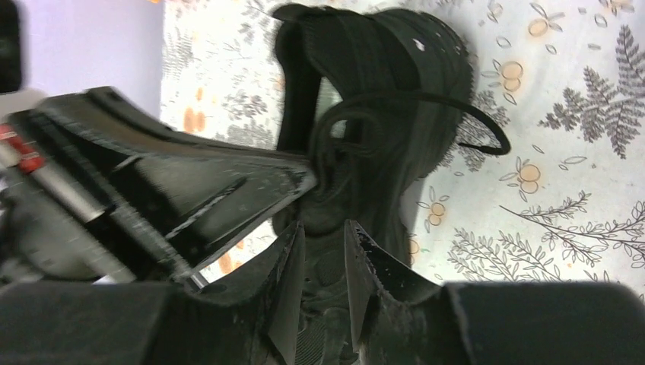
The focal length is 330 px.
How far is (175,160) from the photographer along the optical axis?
15.2 cm

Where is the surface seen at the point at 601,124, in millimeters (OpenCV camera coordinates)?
(138, -31, 163)

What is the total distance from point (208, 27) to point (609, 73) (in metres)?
0.44

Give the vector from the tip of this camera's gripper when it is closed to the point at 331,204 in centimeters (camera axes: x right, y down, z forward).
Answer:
(0.4, -0.8, 2.9)

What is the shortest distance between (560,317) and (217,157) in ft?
0.49

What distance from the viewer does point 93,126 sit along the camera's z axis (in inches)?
5.57

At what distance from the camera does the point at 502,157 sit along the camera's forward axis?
0.20 metres

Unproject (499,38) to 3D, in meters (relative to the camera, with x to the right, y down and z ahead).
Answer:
(0.103, -0.087, 0.192)

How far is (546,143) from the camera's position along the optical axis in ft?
0.59

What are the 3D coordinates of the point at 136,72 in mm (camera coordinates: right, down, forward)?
(-358, -216, 618)

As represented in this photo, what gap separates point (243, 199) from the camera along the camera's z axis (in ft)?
0.56

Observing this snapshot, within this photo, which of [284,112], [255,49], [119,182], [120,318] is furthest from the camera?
[255,49]

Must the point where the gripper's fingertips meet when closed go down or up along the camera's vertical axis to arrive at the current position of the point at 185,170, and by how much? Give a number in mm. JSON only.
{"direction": "up", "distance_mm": 26}

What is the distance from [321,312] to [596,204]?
168 mm

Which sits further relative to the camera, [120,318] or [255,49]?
[255,49]

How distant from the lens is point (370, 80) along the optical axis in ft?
0.52

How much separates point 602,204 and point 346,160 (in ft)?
0.43

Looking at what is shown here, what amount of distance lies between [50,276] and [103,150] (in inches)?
2.89

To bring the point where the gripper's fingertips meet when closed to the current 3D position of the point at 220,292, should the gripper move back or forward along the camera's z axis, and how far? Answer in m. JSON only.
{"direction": "back", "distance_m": 0.080}

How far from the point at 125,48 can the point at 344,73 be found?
611mm

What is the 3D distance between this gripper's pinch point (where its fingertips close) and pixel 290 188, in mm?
32

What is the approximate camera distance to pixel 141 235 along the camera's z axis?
0.507ft

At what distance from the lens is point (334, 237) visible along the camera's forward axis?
7.39 inches

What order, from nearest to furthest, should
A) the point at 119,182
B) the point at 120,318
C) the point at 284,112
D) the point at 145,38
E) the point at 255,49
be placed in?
the point at 120,318, the point at 119,182, the point at 284,112, the point at 255,49, the point at 145,38

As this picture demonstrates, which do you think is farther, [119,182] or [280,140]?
[280,140]

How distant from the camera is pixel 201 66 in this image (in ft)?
1.51

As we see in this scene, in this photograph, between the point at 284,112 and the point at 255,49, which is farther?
the point at 255,49
